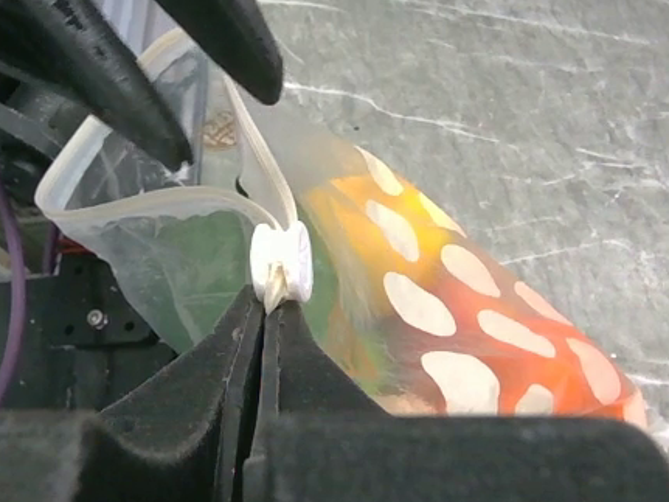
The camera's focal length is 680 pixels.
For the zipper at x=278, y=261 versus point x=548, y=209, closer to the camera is the zipper at x=278, y=261.
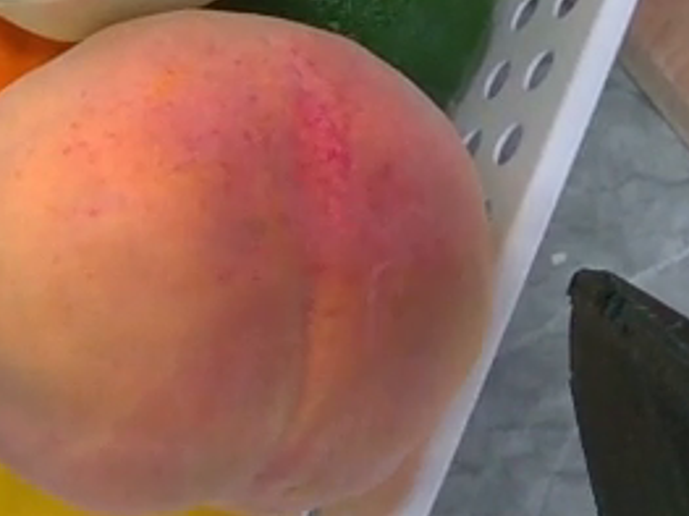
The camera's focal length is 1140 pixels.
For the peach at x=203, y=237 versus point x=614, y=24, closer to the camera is the peach at x=203, y=237.
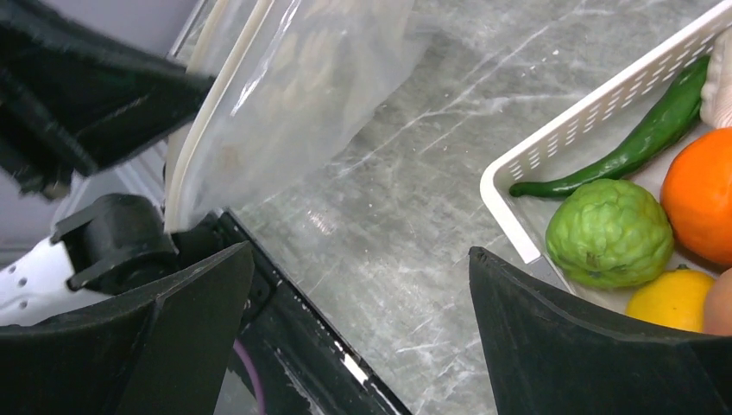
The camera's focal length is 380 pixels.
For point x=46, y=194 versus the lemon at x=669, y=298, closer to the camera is point x=46, y=194.
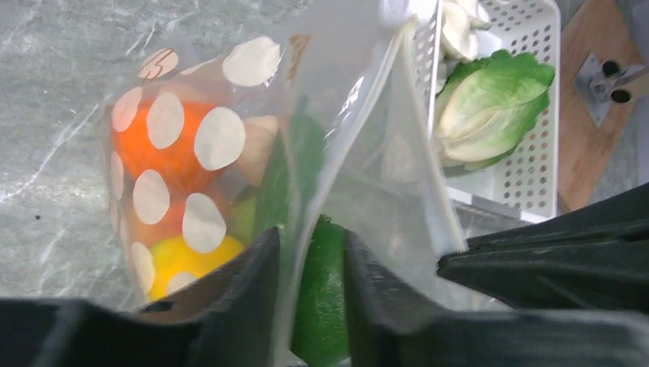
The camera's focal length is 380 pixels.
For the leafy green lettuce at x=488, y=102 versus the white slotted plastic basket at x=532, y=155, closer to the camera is the leafy green lettuce.
